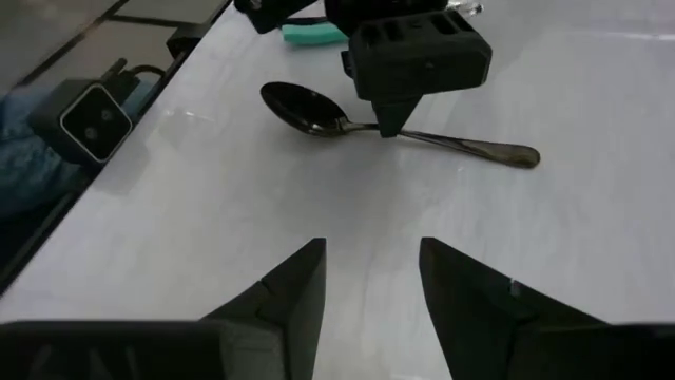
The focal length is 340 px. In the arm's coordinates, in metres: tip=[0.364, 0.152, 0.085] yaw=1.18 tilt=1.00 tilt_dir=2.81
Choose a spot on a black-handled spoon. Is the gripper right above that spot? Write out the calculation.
Black-handled spoon: pixel (310, 112)
Where the gripper would land: (373, 325)
Gap right in the picture ≈ -0.036 m
Gap up in the picture ≈ 0.139 m
Picture right, in the arm's axes = (cos(yaw), sin(yaw)) = (cos(1.18), sin(1.18)) = (0.381, 0.925)
Picture up, in the arm's axes = (-sin(yaw), cos(yaw)) = (-0.925, 0.381)
Move = gap right · picture right + gap up · picture up = -0.036 · (0.381, 0.925) + 0.139 · (-0.925, 0.381) = (-0.142, 0.020) m
New position = tip + move = (0.364, 0.152) + (-0.142, 0.020) = (0.222, 0.172) m
Length of the move = √((-0.142)² + 0.020²) = 0.143 m
Lined up (within 0.02 m)? 0.143 ≥ 0.02, so no
